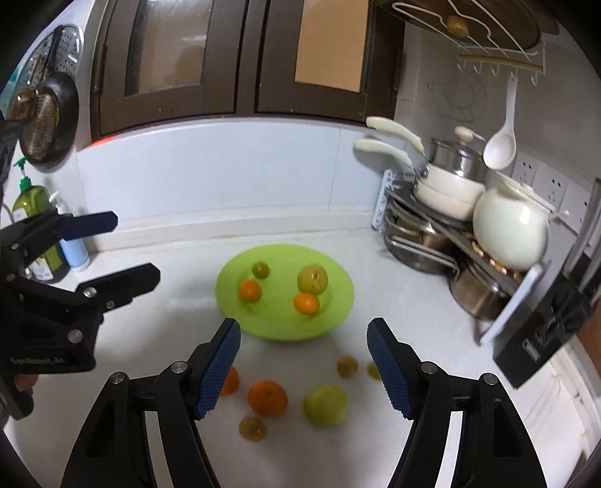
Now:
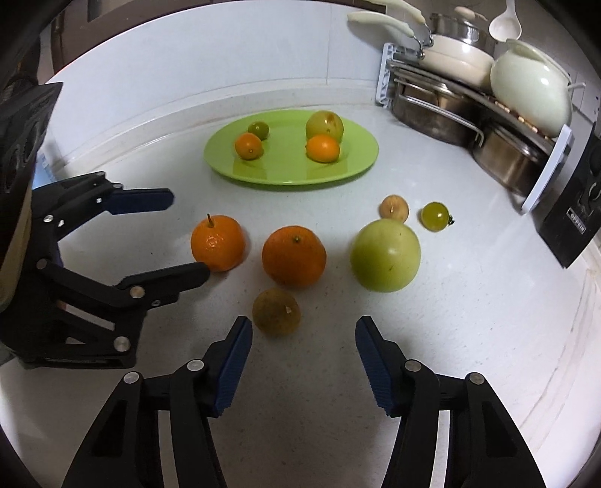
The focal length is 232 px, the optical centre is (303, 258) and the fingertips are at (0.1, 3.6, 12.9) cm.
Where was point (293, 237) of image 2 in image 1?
[267, 391]
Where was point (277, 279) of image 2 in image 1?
[256, 411]
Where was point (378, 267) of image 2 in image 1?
[321, 414]
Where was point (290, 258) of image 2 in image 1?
[264, 403]
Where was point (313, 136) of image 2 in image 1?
[300, 290]
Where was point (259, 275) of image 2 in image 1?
[244, 404]
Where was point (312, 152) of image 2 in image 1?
[298, 306]
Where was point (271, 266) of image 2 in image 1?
[252, 404]
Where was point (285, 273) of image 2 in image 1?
[260, 410]
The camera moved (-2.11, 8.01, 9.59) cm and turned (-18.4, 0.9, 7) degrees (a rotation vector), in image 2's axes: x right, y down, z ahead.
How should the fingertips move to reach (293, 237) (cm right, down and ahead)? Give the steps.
Same point in image 1: (267, 391)
Lens distortion: too large to triangulate
Depth by eye ≈ 14.1 cm
Right of the camera = (x - centre x) * depth / focal length = (293 - 303) * 14.1 / 232 = -0.6 cm
Down from the camera = (y - centre y) * depth / focal length = (237 - 258) * 14.1 / 232 = -1.3 cm
Offset = (right, down, depth) - fingertips = (-0.6, -1.3, 14.1) - (0.1, 3.6, 12.9) = (-0.7, -4.9, 1.2) cm
Between the fingers? no
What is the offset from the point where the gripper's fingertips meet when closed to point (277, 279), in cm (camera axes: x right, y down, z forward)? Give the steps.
Same point in image 1: (256, 411)
Lens distortion: too large to triangulate
Depth by eye ≈ 14.4 cm
Right of the camera = (x - centre x) * depth / focal length = (277 - 303) * 14.4 / 232 = -1.6 cm
Down from the camera = (y - centre y) * depth / focal length = (279 - 258) * 14.4 / 232 = 1.3 cm
Offset = (right, down, depth) - fingertips = (-1.6, 1.3, 14.4) - (0.1, 3.6, 12.9) = (-1.7, -2.3, 1.5) cm
Between the fingers? no
